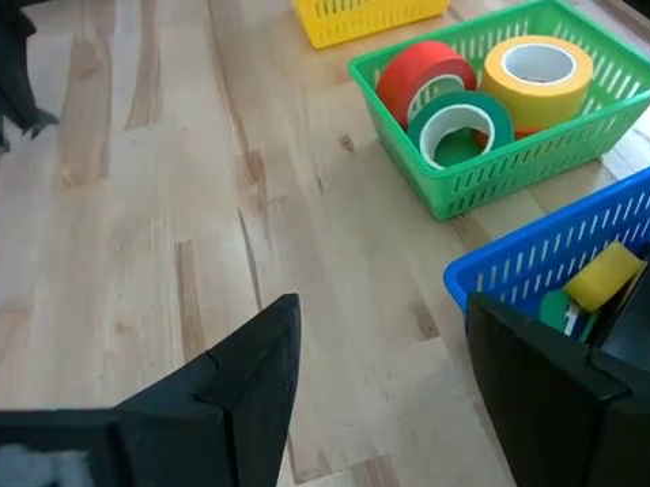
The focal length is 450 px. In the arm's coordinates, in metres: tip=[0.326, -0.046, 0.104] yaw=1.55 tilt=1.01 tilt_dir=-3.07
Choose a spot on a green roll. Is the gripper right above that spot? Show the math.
Green roll: at (457, 110)
Spot straight below the gripper: (412, 435)
Offset right in the image ≈ 0.042 m
Offset up in the image ≈ 0.167 m
Image right, in the arm's axes = (cos(yaw), sin(yaw)) = (cos(1.55), sin(1.55)) = (0.021, 1.000)
Image up, in the arm's axes = (-sin(yaw), cos(yaw)) = (-1.000, 0.021)
Move = offset right * image right + offset up * image up = 0.042 * (0.021, 1.000) + 0.167 * (-1.000, 0.021) = (-0.166, 0.046) m
New position = tip + move = (0.326, -0.046) + (-0.166, 0.046) = (0.160, 0.000) m
Distance to move = sqrt((-0.166)^2 + 0.046^2) = 0.172 m
Lined up (within 0.02 m)? 0.172 >= 0.02, so no
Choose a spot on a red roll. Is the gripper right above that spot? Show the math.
Red roll: at (427, 63)
Spot straight below the gripper: (412, 435)
Offset right in the image ≈ 0.026 m
Offset up in the image ≈ 0.187 m
Image right, in the arm's axes = (cos(yaw), sin(yaw)) = (cos(1.55), sin(1.55)) = (0.021, 1.000)
Image up, in the arm's axes = (-sin(yaw), cos(yaw)) = (-1.000, 0.021)
Move = offset right * image right + offset up * image up = 0.026 * (0.021, 1.000) + 0.187 * (-1.000, 0.021) = (-0.186, 0.030) m
New position = tip + move = (0.326, -0.046) + (-0.186, 0.030) = (0.140, -0.016) m
Distance to move = sqrt((-0.186)^2 + 0.030^2) = 0.188 m
Lined up (within 0.02 m)? 0.188 >= 0.02, so no
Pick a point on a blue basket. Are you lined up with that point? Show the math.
Blue basket: at (524, 265)
Spot straight below the gripper: (412, 435)
Offset right in the image ≈ 0.057 m
Offset up in the image ≈ 0.062 m
Image right, in the arm's axes = (cos(yaw), sin(yaw)) = (cos(1.55), sin(1.55)) = (0.021, 1.000)
Image up, in the arm's axes = (-sin(yaw), cos(yaw)) = (-1.000, 0.021)
Move = offset right * image right + offset up * image up = 0.057 * (0.021, 1.000) + 0.062 * (-1.000, 0.021) = (-0.061, 0.058) m
New position = tip + move = (0.326, -0.046) + (-0.061, 0.058) = (0.265, 0.012) m
Distance to move = sqrt((-0.061)^2 + 0.058^2) = 0.084 m
Lined up (within 0.02 m)? 0.084 >= 0.02, so no
